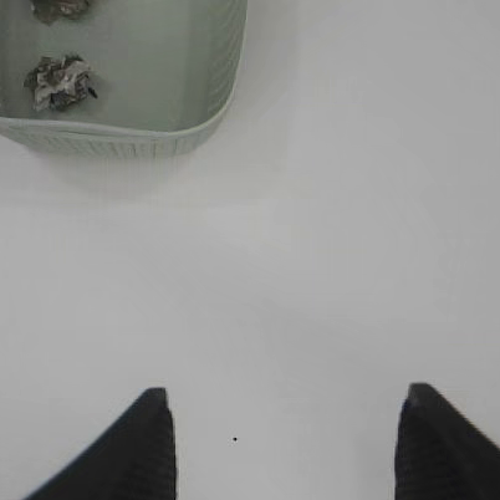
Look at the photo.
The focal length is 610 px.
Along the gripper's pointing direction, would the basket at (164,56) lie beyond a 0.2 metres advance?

yes

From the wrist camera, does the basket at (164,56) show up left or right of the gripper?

left

